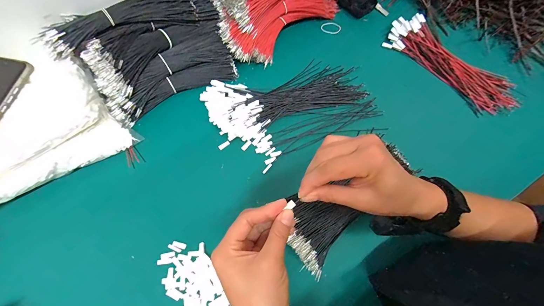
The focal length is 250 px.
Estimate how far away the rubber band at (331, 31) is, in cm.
53.1
